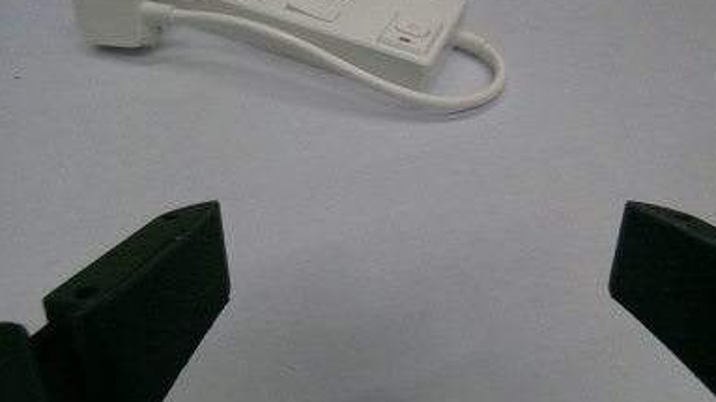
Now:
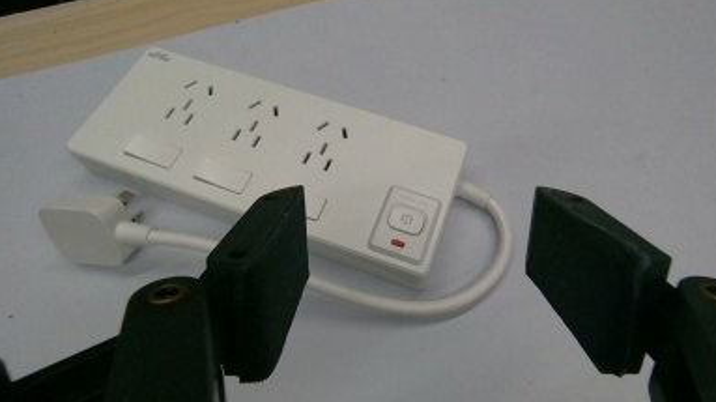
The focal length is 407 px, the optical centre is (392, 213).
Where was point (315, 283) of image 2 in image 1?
[325, 56]
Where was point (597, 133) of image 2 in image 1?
[578, 29]
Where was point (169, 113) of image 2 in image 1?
out of view
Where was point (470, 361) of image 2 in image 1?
[467, 150]
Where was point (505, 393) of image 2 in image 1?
[501, 174]
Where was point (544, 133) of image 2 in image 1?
[532, 23]
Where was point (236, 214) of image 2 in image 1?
[255, 15]
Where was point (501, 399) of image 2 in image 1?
[497, 177]
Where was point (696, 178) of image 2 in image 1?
[665, 62]
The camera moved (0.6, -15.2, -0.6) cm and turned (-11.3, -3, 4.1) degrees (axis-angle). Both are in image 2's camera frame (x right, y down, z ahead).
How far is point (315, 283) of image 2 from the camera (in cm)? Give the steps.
In image 1: (325, 56)
Lens distortion: small
Corrected for the turn = (325, 56) rotated by (11.3, 3, -4.1) degrees = (326, -38)
Shift in y = -38 - 283 = -321 px
Pixels from centre = -38 - 213 = -251 px
Depth = (focal length * move down - pixels from centre * move ahead) / shift = (407 * (-15.2) - (-251) * (-0.6)) / (-321) = (-6186.4 - 150.6) / (-321) = -6337 / (-321) = 19.7 cm
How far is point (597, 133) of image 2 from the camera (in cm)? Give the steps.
In image 1: (578, 29)
Lens distortion: small
Corrected for the turn = (578, 29) rotated by (11.3, 3, -4.1) degrees = (611, -102)
Shift in y = -102 - 133 = -235 px
Pixels from centre = -102 - 213 = -315 px
Depth = (focal length * move down - pixels from centre * move ahead) / shift = (407 * (-15.2) - (-315) * (-0.6)) / (-235) = (-6186.4 - 189) / (-235) = -6375.4 / (-235) = 27.1 cm
